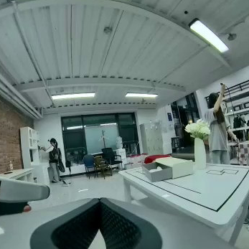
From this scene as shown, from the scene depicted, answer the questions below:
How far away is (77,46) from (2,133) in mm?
2367

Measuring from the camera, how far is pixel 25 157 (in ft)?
6.727

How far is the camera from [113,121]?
4497 millimetres

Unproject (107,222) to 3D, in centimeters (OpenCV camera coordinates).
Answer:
(-1.1, 8.6, 7.0)

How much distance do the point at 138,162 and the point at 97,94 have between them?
2859 millimetres

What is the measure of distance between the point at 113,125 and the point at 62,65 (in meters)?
2.938

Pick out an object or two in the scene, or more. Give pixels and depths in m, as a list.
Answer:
- shallow open grey box [159, 172]: 0.538 m

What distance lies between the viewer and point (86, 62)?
83.49 inches

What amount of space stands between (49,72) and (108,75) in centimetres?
141.3

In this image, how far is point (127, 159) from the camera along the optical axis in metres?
3.888

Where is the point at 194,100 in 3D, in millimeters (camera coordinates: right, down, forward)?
(3144, -1167, 4748)

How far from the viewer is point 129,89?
3656 millimetres

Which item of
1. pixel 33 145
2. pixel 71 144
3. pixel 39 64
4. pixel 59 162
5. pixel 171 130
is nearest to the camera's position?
pixel 39 64

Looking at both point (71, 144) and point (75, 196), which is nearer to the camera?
point (75, 196)

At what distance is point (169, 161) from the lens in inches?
27.29

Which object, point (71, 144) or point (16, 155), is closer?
point (16, 155)

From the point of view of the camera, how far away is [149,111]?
494.0 centimetres

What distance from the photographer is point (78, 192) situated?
200.1 cm
